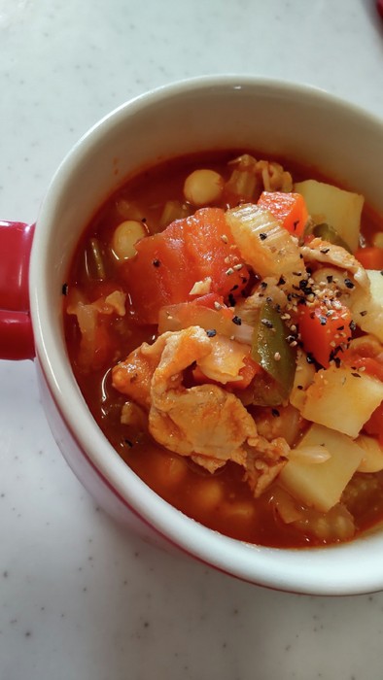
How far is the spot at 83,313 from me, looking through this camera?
0.219 m.
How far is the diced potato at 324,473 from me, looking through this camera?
0.219 m.
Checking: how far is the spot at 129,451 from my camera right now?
0.221 m.
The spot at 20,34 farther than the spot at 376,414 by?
0.049 m.
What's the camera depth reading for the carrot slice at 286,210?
0.233 m.
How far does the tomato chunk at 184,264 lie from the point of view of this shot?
0.228 m.
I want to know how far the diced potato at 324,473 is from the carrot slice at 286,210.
0.060 m.
